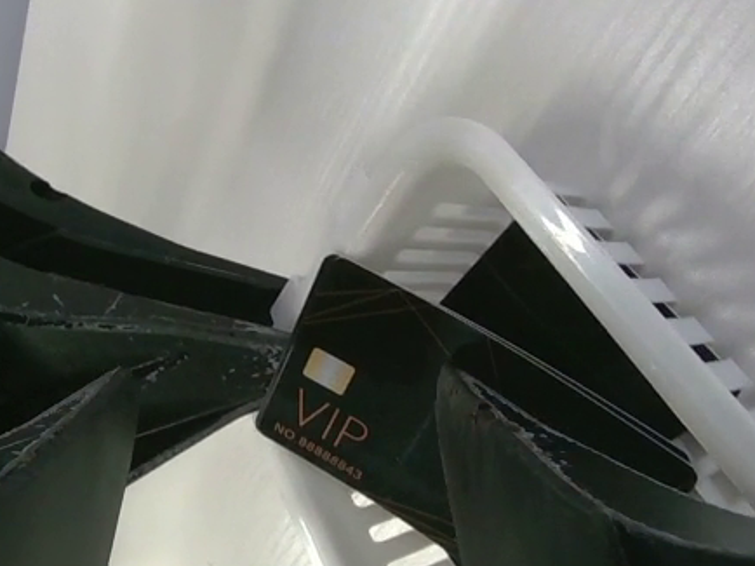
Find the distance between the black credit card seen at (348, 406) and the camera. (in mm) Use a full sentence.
The black credit card seen at (348, 406) sits 155 millimetres from the camera.
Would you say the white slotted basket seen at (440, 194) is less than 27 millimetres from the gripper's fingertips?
No
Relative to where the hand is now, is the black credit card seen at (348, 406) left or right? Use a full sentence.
Relative to the end effector, the black credit card seen at (348, 406) falls on the right.
